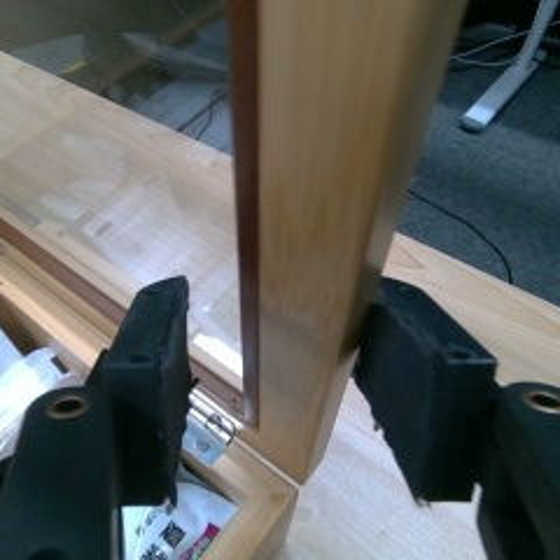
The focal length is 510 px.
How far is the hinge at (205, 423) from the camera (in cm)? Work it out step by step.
Physical size ≈ 1.7 cm
Opposite edges: (187, 449), (217, 409)
Size in the image = sqrt((217 - 187)^2 + (449 - 409)^2) = 50 px
Depth = focal length * physical size / size in the image = 510 * 1.7 / 50 = 17.3 cm
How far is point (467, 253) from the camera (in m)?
1.193
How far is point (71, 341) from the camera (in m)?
0.197
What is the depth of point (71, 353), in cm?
19.7
